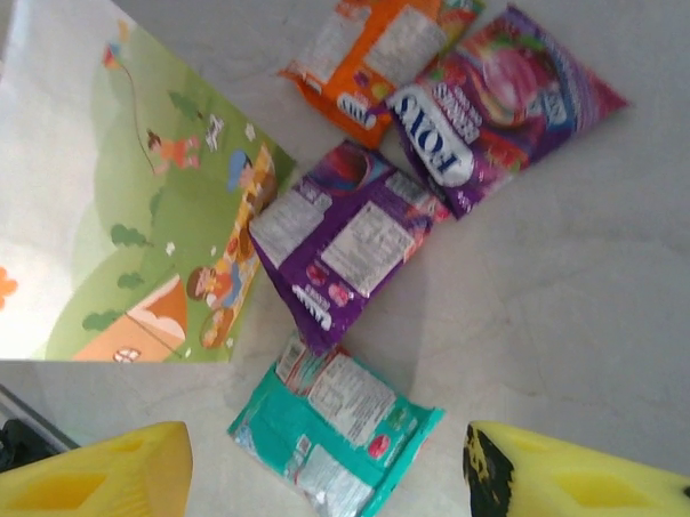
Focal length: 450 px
[request] How far forward is the teal packet at 320,421, measured from the fingertips along where the gripper points? A rough figure will do.
[reply] About 190 mm along the axis.
[request] Left or right: where is the orange packet at 374,45 relative to the jaws?
[reply] Right, judging by the image.
[request] Robot, how far forward along the tool axis is the orange packet at 374,45 from your fingertips? A rough figure will do.
[reply] 378 mm or so.
[request] For the hand to aim right at the orange packet at 374,45, up or down according to its camera?
[reply] Up, toward the orange packet at 374,45.
